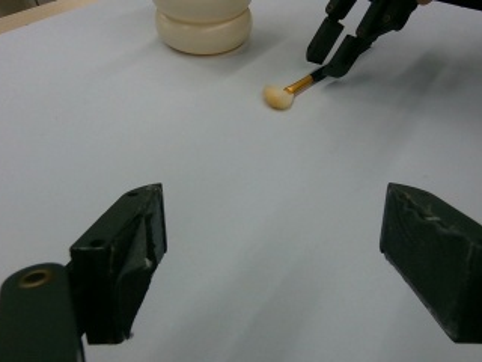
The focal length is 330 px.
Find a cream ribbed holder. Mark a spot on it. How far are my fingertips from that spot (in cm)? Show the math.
Where the fingertips would meet: at (276, 202), depth ≈ 11.4 cm
Cream ribbed holder: at (202, 26), depth ≈ 31.2 cm
Forward = object depth - fingertip depth = 31.2 - 11.4 = 19.8 cm
Right of the fingertips ≈ -5.4 cm
Down from the fingertips ≈ -15.6 cm
Straight-line distance = √(forward² + right² + down²) = √(19.8² + (-5.4)² + (-15.6)²) = 25.8 cm
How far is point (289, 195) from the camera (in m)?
0.224
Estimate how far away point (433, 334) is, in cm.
16.7
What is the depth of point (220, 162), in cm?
24.1
